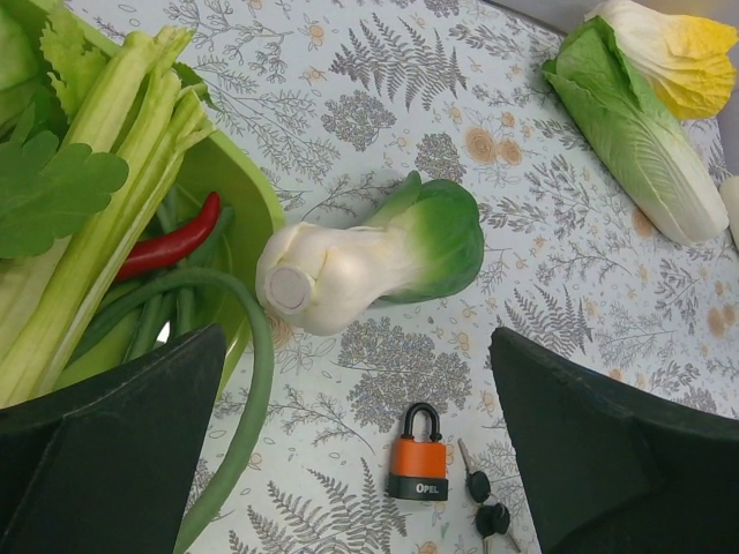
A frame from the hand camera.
Would the green leaf @ [52, 189] need a longer hook than the orange padlock @ [417, 462] to pull it in to the camera? -> no
If a cloth were dragged sideways across the view toward the right, which would be the final one it met, the orange padlock @ [417, 462] or the green leaf @ [52, 189]? -> the orange padlock
Told to pick the object farther left in the photo, which should the robot choose: the green leaf @ [52, 189] or the orange padlock @ [417, 462]? -> the green leaf
Of the orange padlock @ [417, 462] and the green leaf @ [52, 189], is the orange padlock @ [417, 462] the one that isn't nearer the camera? -> yes
Measuring in pixels up from the bottom edge of the photo, is the orange padlock @ [417, 462] at a greater height than the green leaf @ [52, 189]? -> no
